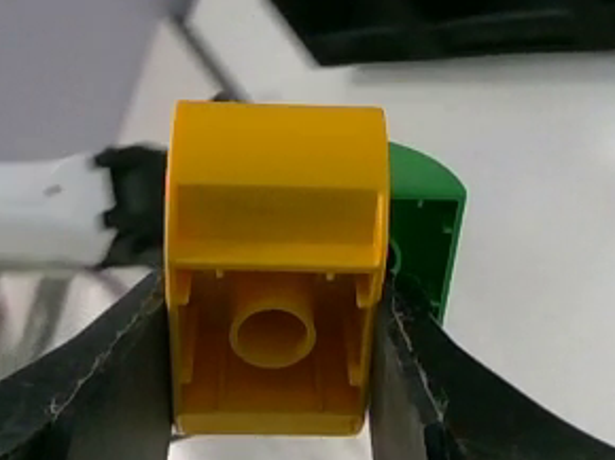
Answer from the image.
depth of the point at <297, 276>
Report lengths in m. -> 0.131 m
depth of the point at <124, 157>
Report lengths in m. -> 0.586 m
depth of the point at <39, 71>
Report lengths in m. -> 0.829 m
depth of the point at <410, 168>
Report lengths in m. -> 0.142 m
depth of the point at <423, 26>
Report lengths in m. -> 0.467 m
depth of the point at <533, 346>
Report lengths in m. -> 0.460 m
